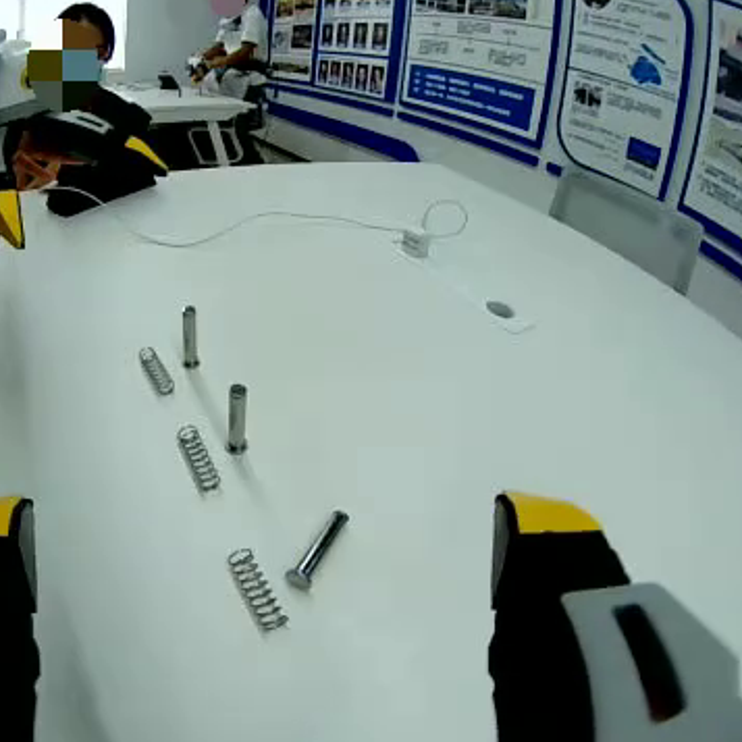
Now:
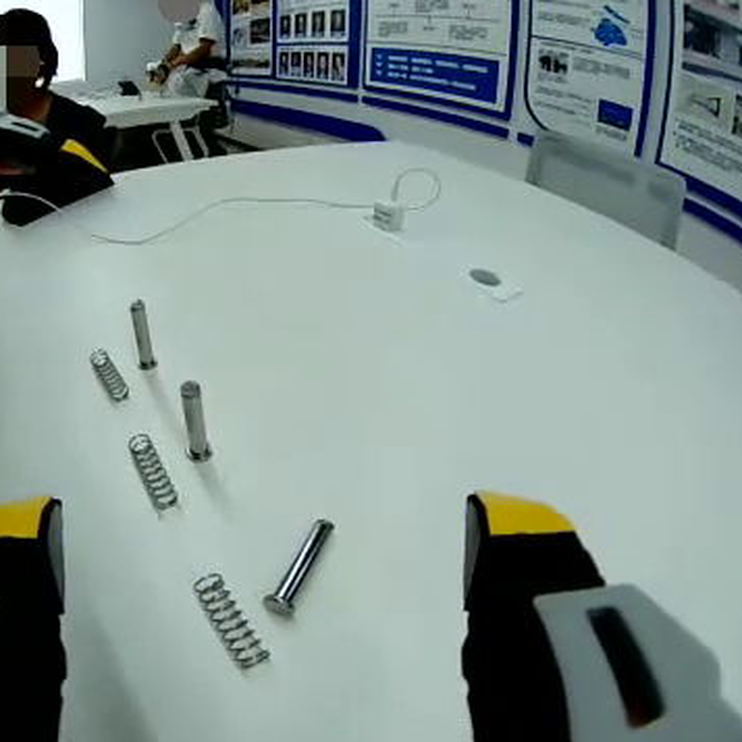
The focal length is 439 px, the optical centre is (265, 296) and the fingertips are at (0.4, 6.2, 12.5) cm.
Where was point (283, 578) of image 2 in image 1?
[303, 557]
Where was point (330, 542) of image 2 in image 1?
[345, 531]
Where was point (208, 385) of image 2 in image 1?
[247, 387]
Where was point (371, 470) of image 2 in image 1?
[386, 472]
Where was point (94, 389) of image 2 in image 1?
[141, 382]
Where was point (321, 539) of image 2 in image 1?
[336, 527]
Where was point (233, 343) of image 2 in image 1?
[270, 349]
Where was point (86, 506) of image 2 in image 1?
[128, 487]
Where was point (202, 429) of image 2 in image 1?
[242, 426]
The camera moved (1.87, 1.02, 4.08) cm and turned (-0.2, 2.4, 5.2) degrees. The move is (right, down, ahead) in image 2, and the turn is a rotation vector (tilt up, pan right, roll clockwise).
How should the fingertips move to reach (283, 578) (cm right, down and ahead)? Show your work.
Same point in image 1: (303, 557)
Lens distortion: too large to triangulate
Depth by eye ≈ 18.7 cm
Right of the camera ≈ 0.9 cm
Down from the camera ≈ 14.1 cm
Offset = (right, down, depth) − fingertips = (0.9, 14.1, 18.7) − (0.4, 6.2, 12.5) = (0.5, 7.9, 6.2) cm
Between the fingers? no
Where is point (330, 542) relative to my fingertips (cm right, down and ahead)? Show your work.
Same point in image 1: (345, 531)
Lens distortion: large, but it has little effect on this depth
Without the rotation = (345, 531) rotated by (0.2, -2.4, -5.2) degrees = (347, 520)
Parallax in y = 520 − 542 = -22 px
Pixels from centre = 520 − 296 = 224 px
Depth = (focal length × move down − pixels from centre × move ahead) ÷ parallax = (439 × 1.02 − 224 × 4.08) ÷ (-22) = (447.78 − 913.92) ÷ (-22) = -466.14 ÷ (-22) = 21.2 cm
Right of the camera ≈ 3.6 cm
Down from the camera ≈ 13.5 cm
Offset = (right, down, depth) − fingertips = (3.6, 13.5, 21.2) − (0.4, 6.2, 12.5) = (3.2, 7.3, 8.7) cm
Between the fingers? no
